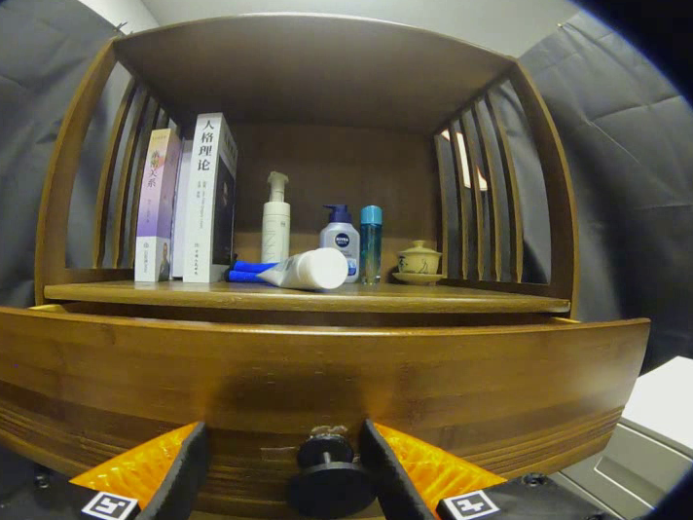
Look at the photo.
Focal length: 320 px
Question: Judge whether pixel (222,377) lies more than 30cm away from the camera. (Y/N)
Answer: N.

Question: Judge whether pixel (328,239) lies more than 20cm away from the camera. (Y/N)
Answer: Y.

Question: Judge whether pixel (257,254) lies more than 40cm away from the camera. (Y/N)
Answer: Y.

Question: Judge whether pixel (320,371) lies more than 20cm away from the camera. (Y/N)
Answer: N.

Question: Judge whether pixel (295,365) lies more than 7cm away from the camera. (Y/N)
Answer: Y.

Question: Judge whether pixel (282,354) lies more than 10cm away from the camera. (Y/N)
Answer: Y.

